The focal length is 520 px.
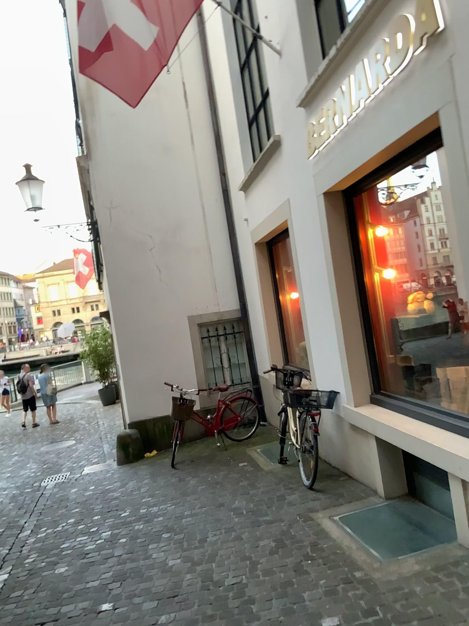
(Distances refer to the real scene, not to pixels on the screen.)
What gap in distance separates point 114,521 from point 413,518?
274 cm

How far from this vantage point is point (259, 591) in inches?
119

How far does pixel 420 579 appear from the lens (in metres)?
2.85

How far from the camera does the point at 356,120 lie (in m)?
3.68

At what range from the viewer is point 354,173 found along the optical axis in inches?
155

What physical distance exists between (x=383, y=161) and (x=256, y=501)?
3.10 meters

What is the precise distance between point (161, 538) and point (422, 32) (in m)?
3.98

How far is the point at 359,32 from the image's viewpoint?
350 centimetres

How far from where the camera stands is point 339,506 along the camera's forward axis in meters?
4.22

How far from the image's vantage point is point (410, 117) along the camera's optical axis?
3.08 m

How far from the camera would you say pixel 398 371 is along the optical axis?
4711 mm

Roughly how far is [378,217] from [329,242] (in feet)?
1.53

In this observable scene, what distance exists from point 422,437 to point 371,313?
1.57 meters

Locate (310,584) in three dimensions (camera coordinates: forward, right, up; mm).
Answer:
(3020, 445, -1610)

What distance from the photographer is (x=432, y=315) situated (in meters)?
4.36

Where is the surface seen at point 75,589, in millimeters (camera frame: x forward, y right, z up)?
(3627, -1097, -1968)

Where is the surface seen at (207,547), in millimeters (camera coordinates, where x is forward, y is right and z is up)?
(3848, -190, -1781)
